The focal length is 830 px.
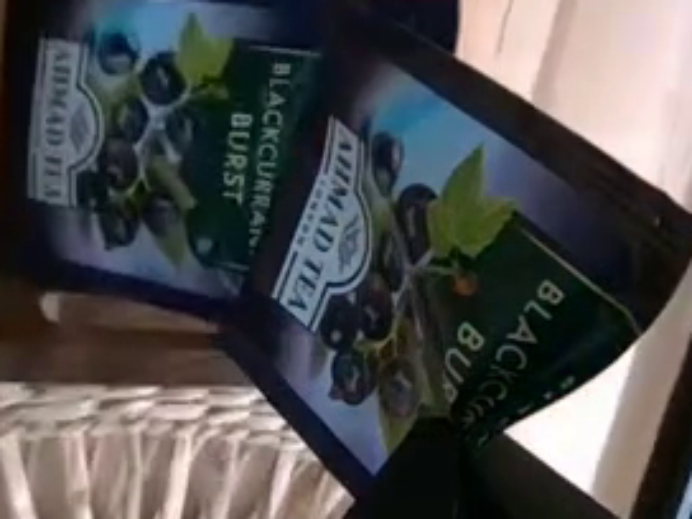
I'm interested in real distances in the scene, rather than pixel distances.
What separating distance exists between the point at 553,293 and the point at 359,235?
0.03 m

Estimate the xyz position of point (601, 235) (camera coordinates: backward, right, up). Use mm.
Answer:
(-97, 30, 3)

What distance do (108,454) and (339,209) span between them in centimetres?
12.7

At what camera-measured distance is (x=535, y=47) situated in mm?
240

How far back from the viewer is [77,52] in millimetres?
153

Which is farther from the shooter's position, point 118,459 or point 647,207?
point 118,459

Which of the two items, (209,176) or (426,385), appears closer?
(426,385)

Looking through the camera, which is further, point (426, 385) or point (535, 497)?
point (426, 385)

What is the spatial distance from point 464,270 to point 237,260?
45 millimetres

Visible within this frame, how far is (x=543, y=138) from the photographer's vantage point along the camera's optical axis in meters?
0.10

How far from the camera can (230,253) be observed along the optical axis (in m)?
0.14

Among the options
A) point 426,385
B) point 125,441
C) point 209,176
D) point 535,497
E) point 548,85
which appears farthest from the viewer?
point 548,85

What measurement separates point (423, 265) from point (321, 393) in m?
0.03

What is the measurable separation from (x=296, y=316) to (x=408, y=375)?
23mm

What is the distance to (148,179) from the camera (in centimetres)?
14.7

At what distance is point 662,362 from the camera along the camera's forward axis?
29.0cm

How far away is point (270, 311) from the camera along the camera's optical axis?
0.427 feet

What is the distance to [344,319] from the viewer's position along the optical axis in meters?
0.12

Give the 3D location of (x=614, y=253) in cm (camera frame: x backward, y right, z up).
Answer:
(-9.6, 3.2, 0.1)

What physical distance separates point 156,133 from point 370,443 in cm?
6.7

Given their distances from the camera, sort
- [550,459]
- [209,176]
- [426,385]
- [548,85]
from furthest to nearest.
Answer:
1. [550,459]
2. [548,85]
3. [209,176]
4. [426,385]

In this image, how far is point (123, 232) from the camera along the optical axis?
5.91 inches

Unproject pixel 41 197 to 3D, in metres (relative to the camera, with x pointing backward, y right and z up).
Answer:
(-0.157, -0.056, 0.011)
